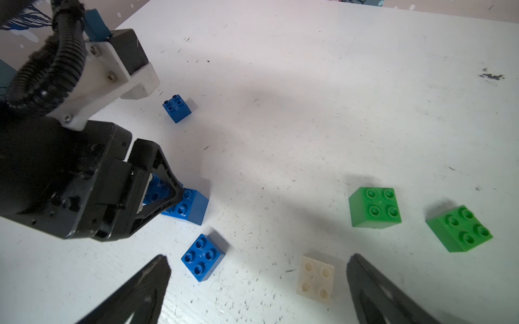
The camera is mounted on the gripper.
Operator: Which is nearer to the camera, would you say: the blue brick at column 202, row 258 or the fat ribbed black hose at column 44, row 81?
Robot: fat ribbed black hose
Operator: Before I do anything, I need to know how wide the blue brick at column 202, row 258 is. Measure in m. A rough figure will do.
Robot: 0.03
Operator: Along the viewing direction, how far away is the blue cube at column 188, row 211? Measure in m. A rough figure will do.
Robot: 0.20
